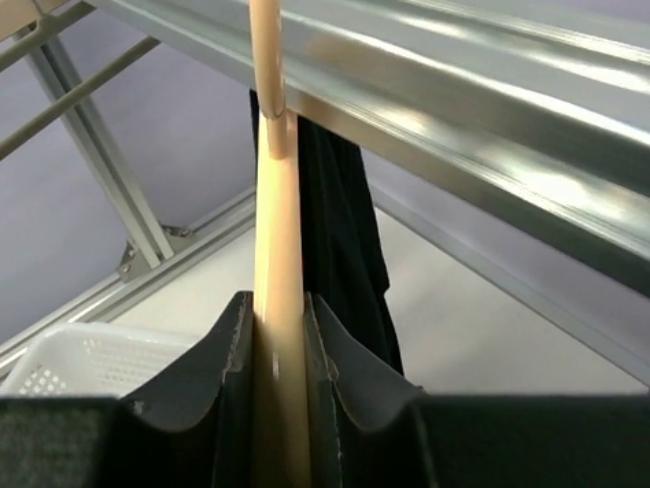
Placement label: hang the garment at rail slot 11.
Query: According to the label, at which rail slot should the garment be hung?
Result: Slot 11
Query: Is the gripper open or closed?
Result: Closed around a pale hanger
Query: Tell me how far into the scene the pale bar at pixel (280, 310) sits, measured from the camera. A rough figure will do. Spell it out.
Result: Twelve centimetres.
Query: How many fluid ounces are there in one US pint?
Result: 16 fluid ounces
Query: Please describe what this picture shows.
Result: A dark gripper holds a pale hanger-like object with black fabric behind it, beneath a metal rail in a metal-framed enclosure with a white basket at the lower left.
